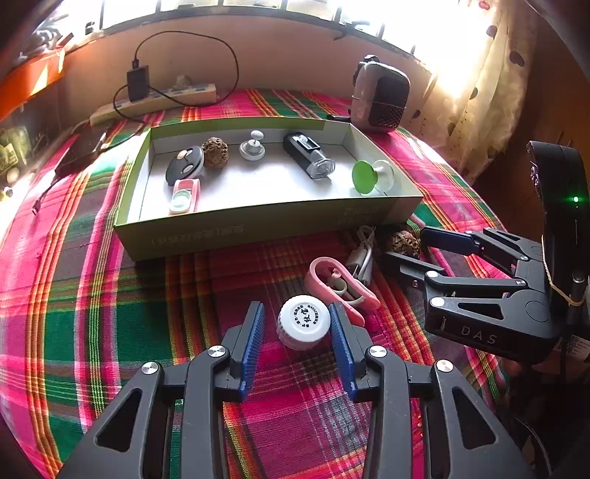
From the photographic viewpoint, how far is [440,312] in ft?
0.305

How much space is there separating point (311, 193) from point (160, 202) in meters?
0.133

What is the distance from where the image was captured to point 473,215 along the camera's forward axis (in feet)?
0.859

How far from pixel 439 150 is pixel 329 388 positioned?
83.0 centimetres

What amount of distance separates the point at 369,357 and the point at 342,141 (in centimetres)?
27.5

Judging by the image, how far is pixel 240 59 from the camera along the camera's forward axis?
36.0cm

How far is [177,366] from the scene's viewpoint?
0.069m

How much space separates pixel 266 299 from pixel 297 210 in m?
0.058

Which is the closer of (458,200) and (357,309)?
(357,309)

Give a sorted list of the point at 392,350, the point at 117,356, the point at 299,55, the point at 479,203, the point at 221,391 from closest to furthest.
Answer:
1. the point at 221,391
2. the point at 117,356
3. the point at 392,350
4. the point at 479,203
5. the point at 299,55

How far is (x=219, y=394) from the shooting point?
0.204ft

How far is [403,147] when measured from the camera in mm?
351

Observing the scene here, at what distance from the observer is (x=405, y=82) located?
11.14 inches

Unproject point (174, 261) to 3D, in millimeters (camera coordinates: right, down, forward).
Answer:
(-79, 7, 135)

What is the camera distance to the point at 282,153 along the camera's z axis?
235mm

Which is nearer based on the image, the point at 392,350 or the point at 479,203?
the point at 392,350

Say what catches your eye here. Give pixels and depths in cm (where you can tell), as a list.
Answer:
- pink clip (341, 282): 13.6 cm
- curtain (479, 85)
- open green box (258, 221): 13.8 cm
- white bottle cap (303, 321): 10.7 cm

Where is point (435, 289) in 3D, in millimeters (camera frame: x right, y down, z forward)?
(83, 23, 114)
